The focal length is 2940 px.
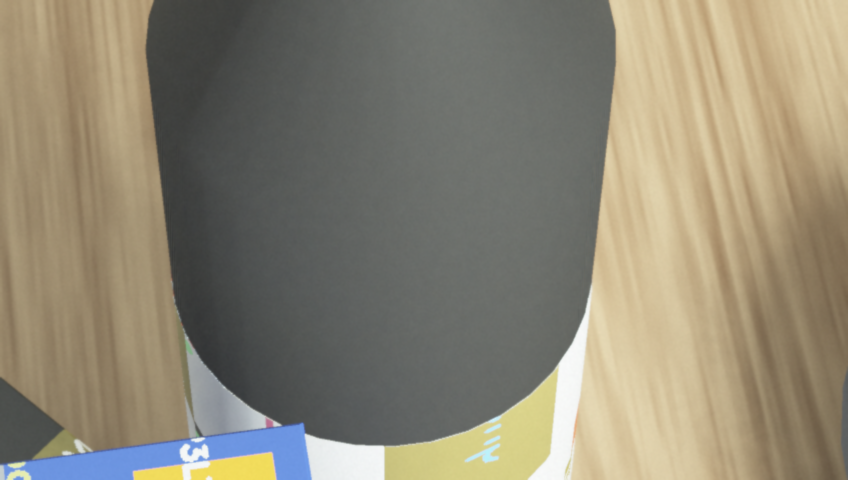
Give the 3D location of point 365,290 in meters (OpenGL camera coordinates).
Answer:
(-0.011, -0.009, -0.540)

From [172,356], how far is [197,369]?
0.572 ft

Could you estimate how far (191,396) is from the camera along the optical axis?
2.054 ft

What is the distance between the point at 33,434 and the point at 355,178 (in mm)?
239

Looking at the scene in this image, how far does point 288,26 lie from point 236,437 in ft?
0.27

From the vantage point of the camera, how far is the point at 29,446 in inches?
28.81

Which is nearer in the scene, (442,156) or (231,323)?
(442,156)

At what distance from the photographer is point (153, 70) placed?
21.33 inches

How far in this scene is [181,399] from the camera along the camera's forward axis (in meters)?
0.77

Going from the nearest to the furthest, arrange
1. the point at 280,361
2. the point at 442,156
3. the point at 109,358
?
the point at 442,156, the point at 280,361, the point at 109,358

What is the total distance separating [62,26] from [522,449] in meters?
0.28

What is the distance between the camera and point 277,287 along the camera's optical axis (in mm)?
547

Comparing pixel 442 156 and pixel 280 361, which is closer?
pixel 442 156

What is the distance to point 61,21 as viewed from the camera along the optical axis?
84.0 cm

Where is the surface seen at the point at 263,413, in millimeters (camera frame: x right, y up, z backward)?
(-32, -35, -593)

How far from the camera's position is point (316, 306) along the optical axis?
21.56 inches

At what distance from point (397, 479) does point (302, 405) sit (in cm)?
3.2

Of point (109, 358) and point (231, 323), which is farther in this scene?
point (109, 358)

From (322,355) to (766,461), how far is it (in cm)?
23.3

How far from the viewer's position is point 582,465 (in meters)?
0.76

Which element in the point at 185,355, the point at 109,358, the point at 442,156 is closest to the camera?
the point at 442,156

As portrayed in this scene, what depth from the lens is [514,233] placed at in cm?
53.8

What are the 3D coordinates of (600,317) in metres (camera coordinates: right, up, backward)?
(0.047, -0.021, -0.788)
